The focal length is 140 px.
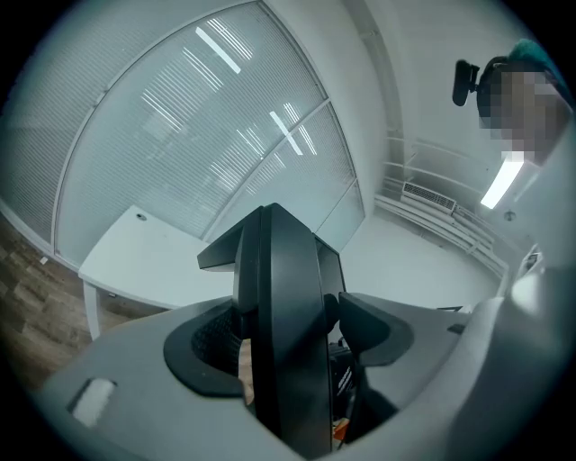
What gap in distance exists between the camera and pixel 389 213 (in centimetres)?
249.4

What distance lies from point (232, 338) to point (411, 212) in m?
2.89

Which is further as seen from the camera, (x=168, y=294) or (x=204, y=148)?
(x=204, y=148)

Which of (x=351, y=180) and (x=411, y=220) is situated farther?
(x=411, y=220)

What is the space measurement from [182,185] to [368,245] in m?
2.79

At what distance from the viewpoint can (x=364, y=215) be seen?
2.47m

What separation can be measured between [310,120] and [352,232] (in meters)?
2.05

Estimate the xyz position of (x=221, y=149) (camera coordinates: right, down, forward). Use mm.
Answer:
(-419, -501, 727)

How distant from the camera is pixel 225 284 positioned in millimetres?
721

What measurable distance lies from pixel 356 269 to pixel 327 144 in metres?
2.05

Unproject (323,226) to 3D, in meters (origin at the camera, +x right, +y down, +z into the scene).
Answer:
(0.455, -0.045, 1.750)

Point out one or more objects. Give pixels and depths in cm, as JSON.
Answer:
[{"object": "telephone", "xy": [279, 269], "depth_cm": 9.2}]

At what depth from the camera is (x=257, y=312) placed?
0.08 m

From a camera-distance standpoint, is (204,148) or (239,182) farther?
(239,182)

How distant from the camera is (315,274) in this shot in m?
0.11

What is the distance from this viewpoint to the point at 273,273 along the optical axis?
0.284ft

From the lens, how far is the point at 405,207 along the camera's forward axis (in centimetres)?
193.8

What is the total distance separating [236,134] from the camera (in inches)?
28.72
